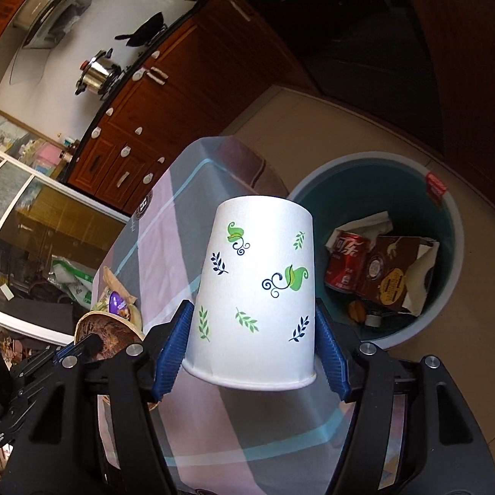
Q: What's the distance between the red can at (351, 248) and the cloth at (224, 440)? Answer in meters.
A: Roughly 0.314 meters
Q: Need to know how long the red can at (351, 248) is before moving on. Answer in meters.
A: Roughly 0.094 meters
Q: Depth check: which is nearer the camera, the teal trash bin at (355, 186) or the cloth at (224, 440)?
A: The cloth
